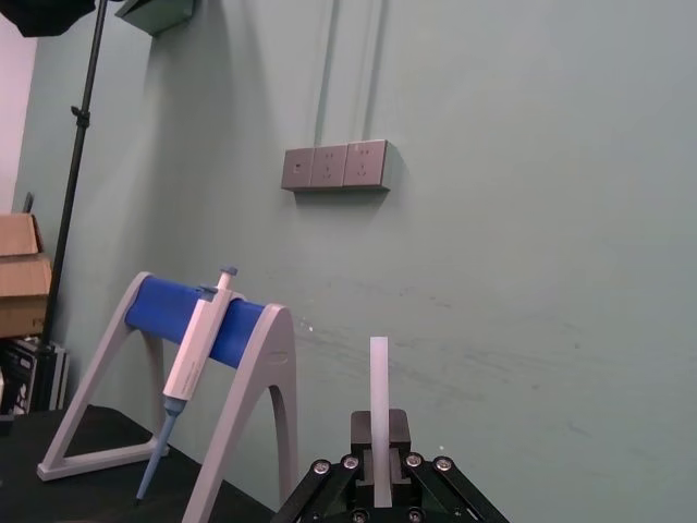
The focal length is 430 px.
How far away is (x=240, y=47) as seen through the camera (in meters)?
1.149

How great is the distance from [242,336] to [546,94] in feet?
1.895

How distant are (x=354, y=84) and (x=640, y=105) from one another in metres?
0.525

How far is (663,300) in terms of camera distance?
21.50 inches

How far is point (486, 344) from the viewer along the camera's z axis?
0.677 metres

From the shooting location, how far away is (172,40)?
1376mm

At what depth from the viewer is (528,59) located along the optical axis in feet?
2.236

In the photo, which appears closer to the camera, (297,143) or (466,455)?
(466,455)

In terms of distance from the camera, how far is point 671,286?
54.3 centimetres

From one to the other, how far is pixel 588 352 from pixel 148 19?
1.548 metres

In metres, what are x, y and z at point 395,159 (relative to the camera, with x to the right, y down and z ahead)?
(0.082, -0.207, 0.815)

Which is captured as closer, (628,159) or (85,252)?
(628,159)

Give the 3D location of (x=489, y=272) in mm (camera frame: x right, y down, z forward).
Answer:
(219, 7, 687)

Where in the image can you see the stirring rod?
(380, 403)

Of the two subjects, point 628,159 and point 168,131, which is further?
point 168,131

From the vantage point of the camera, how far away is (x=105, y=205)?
155.5cm

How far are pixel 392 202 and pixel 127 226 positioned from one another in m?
1.040

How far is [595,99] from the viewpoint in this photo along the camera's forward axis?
0.618 meters
